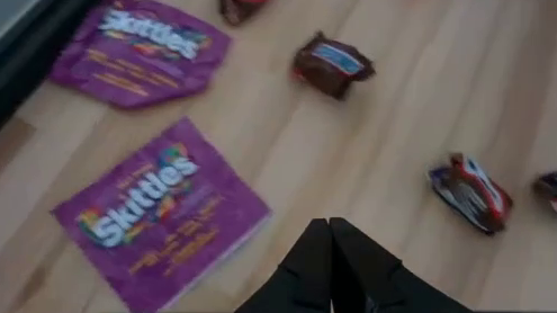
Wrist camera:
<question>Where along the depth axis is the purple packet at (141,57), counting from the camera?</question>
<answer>0.204 meters</answer>
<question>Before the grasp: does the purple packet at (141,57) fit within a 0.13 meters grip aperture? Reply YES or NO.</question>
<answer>YES</answer>
